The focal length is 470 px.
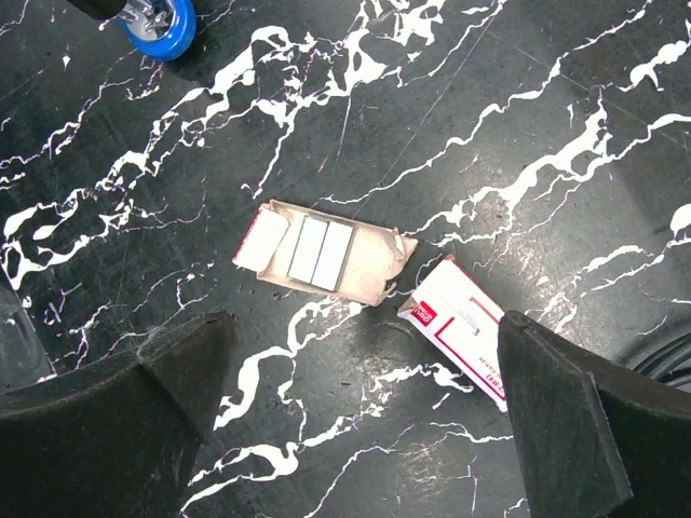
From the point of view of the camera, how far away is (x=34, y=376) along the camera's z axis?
11.49 inches

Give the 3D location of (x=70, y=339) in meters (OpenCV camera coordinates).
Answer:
(-0.158, 0.047, 0.283)

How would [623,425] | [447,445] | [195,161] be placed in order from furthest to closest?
[195,161] > [447,445] > [623,425]

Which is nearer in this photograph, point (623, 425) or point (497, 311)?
point (623, 425)

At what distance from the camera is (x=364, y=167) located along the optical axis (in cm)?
24.0

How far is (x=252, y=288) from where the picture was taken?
255 millimetres

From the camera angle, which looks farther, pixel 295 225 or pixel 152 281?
pixel 152 281

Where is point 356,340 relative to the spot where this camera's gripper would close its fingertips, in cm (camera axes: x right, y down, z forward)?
(0.1, 2.3, 9.2)

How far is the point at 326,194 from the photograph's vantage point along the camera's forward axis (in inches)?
9.65

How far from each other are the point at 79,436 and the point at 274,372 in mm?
178

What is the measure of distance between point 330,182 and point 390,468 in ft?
0.493

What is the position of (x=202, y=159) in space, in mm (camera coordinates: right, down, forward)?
(-77, -54, 262)

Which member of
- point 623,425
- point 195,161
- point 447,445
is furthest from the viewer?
point 195,161

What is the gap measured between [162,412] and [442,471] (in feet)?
0.559

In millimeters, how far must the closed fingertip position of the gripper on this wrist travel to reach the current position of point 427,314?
68

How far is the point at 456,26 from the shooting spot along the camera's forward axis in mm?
229

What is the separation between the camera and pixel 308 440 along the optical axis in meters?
0.248

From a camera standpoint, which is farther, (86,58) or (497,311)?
(86,58)

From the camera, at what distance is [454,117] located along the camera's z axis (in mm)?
229

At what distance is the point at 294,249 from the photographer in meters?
0.244

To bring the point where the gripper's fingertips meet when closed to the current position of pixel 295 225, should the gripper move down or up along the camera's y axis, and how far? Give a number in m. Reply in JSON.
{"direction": "up", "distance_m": 0.036}

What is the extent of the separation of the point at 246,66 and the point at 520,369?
0.214 meters

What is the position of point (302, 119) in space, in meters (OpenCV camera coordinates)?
(-0.022, -0.073, 0.248)

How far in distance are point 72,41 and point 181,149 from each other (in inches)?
3.71

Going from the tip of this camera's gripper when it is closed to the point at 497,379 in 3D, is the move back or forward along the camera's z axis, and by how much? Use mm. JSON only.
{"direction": "forward", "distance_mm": 51}

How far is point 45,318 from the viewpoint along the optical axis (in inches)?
11.31

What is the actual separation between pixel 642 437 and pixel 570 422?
2.6 cm
